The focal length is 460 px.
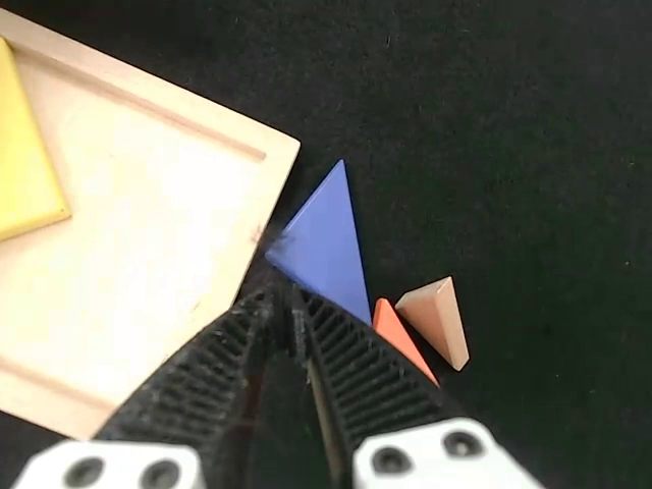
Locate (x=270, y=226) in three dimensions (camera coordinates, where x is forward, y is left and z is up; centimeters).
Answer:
(17.5, 1.9, 0.4)

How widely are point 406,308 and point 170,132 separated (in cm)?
11.0

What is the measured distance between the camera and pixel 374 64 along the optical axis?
199 mm

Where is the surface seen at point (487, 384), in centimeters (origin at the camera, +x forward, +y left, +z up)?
(17.8, -6.4, -5.6)

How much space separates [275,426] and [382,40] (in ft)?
0.535

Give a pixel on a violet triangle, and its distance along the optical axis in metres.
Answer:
(321, 246), 0.167 metres

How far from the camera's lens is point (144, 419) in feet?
0.279

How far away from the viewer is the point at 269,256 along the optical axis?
0.164 metres

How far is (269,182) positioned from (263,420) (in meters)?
0.084

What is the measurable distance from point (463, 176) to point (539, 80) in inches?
2.54

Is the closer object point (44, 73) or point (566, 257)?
point (44, 73)

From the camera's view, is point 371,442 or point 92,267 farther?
point 92,267

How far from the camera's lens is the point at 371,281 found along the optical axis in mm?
178

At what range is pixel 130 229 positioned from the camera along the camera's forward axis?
165 millimetres

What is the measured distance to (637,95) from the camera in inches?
8.82

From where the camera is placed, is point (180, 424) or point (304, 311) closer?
point (180, 424)

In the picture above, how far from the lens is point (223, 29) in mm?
190

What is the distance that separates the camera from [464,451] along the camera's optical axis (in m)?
0.078
